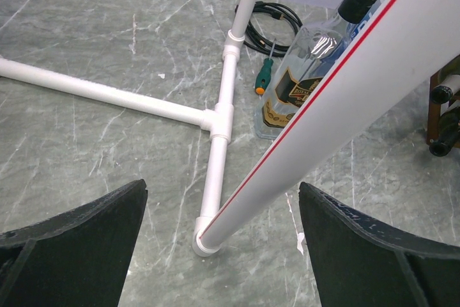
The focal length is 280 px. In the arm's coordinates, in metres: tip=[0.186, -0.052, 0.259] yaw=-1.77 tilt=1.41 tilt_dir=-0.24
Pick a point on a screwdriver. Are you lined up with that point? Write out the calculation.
Screwdriver: pixel (264, 71)
Going straight down, the gripper lands at: (173, 258)
Gap right in the image ≈ 0.130 m
Gap up in the image ≈ 0.343 m
Image right, in the arm's axes = (cos(yaw), sin(yaw)) = (cos(-1.77), sin(-1.77)) = (-0.198, -0.980)
Image up, in the arm's axes = (-sin(yaw), cos(yaw)) = (0.980, -0.198)
Move = gap right × image right + gap up × image up = 0.130 × (-0.198, -0.980) + 0.343 × (0.980, -0.198) = (0.310, -0.195) m
Goal = tip + move = (0.186, -0.052) + (0.310, -0.195) = (0.496, -0.247) m
Length of the move = √(0.310² + (-0.195)²) = 0.366 m
Lined up (within 0.02 m)? 0.366 ≥ 0.02, so no
